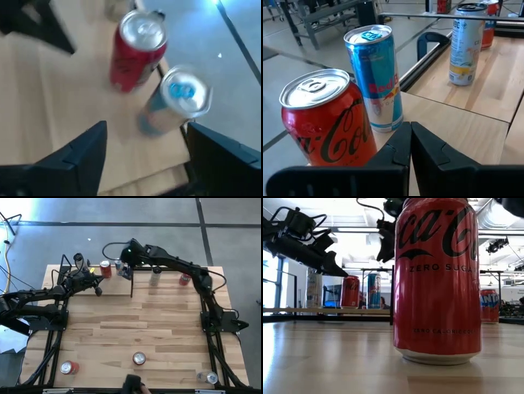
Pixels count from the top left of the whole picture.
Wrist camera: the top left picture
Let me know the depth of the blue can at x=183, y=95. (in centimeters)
16.2 cm
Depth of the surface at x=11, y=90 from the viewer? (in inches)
12.5 in
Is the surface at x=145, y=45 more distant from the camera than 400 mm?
No
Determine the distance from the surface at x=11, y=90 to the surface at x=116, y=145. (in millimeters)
215 mm
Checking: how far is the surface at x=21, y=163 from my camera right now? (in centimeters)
28.1 cm
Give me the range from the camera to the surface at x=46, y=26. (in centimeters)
17.3 cm
